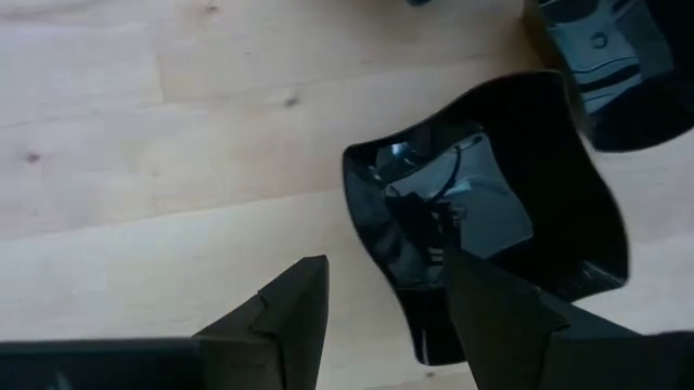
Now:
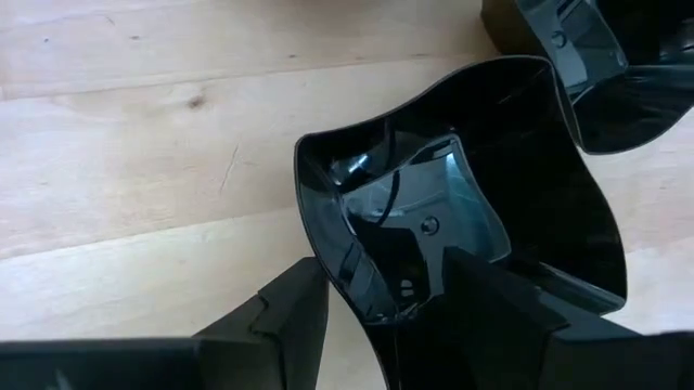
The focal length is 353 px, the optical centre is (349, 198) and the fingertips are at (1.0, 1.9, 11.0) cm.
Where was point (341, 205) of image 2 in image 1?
[382, 195]
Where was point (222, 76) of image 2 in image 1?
[312, 80]
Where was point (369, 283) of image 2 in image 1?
[403, 254]
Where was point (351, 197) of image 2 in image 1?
[393, 187]
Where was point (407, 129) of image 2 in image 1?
[441, 130]
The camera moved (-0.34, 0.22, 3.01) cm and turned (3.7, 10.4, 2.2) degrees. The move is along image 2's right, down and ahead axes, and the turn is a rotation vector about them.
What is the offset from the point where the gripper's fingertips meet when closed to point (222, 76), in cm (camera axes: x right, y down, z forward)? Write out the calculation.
In image 1: (312, 80)
Lens distortion: small
With the camera's turn undone = (312, 80) rotated by (-3.7, -10.4, -2.2) degrees = (242, 104)
Parallax in y = 104 - 76 = 28 px
Pixels from centre = 104 - 198 = -94 px
Depth = (focal length * move down - pixels from centre * move ahead) / parallax = (353 * 0.22 - (-94) * 3.01) / 28 = (77.66 - (-282.94)) / 28 = 360.6 / 28 = 12.9 cm
Right of the camera = (x - centre x) * depth / focal length = (222 - 349) * 12.9 / 353 = -4.6 cm
Down from the camera = (y - centre y) * depth / focal length = (76 - 198) * 12.9 / 353 = -4.5 cm
Offset = (right, down, depth) - fingertips = (-4.6, -4.5, 12.9) - (1.0, 1.9, 11.0) = (-5.6, -6.4, 1.9) cm
If I closed now, would that point be between the fingertips? no
